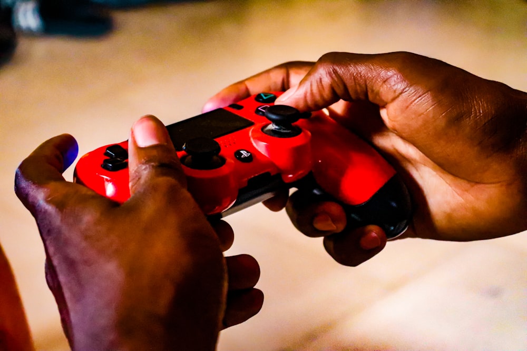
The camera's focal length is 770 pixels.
Operator: From this vantage point, how far off is the right analog stick (inches)? Use a full sentence.
Robot: The distance from the camera to the right analog stick comes out to 14.5 inches.
Operator: Which is closest to the camera between the red game controller seen at <266, 163> and pixel <54, 228>? Use a full sentence.
Robot: Looking at the red game controller seen at <266, 163> and pixel <54, 228>, what sits nearer the lens is pixel <54, 228>.
Operator: So how far is the red game controller seen at <266, 163> from the black touchpad seen at <206, 126> (inches)? Use a full sentence.
Robot: The Euclidean distance from the red game controller seen at <266, 163> to the black touchpad seen at <206, 126> measures 1.6 inches.
Operator: is the black touchpad more distant from the lens than pixel <97, 241>
Answer yes or no.
Robot: Yes
